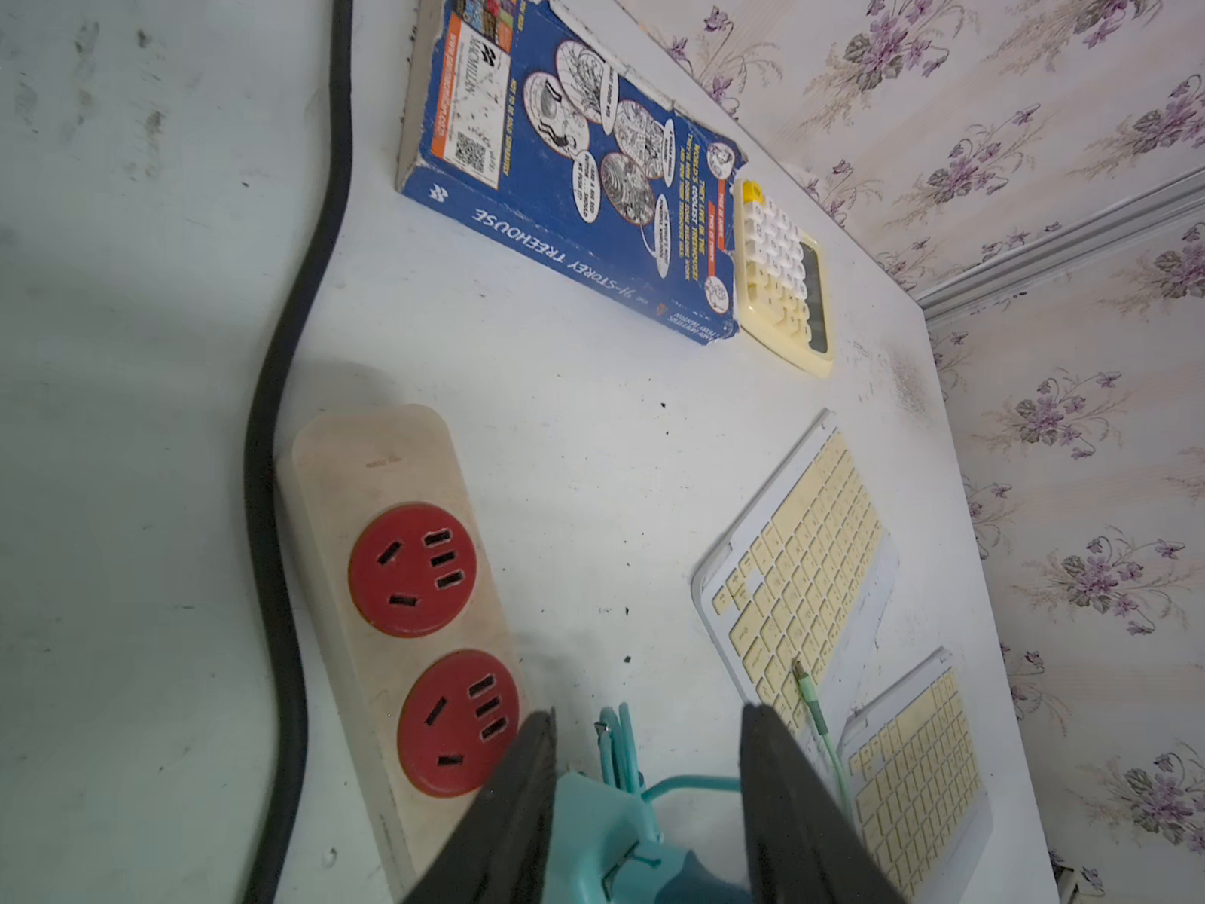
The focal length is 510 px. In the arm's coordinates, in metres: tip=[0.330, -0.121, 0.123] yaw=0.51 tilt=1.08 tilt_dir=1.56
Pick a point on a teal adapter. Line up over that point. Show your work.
Teal adapter: at (607, 829)
Going straight down, the gripper lands at: (468, 713)
Gap right in the picture: about 0.018 m
Gap up in the picture: about -0.023 m
Picture right, in the arm's axes = (cos(yaw), sin(yaw)) = (cos(0.51), sin(0.51)) = (0.873, 0.488)
Picture up, in the arm's axes = (-sin(yaw), cos(yaw)) = (-0.488, 0.873)
Move = gap right * picture right + gap up * picture up = 0.018 * (0.873, 0.488) + (-0.023) * (-0.488, 0.873) = (0.027, -0.011) m
Goal = tip + move = (0.330, -0.121) + (0.027, -0.011) = (0.357, -0.132) m
Length of the move = sqrt(0.027^2 + (-0.011)^2) = 0.029 m
Lined up already (within 0.02 m)? 0.029 >= 0.02, so no
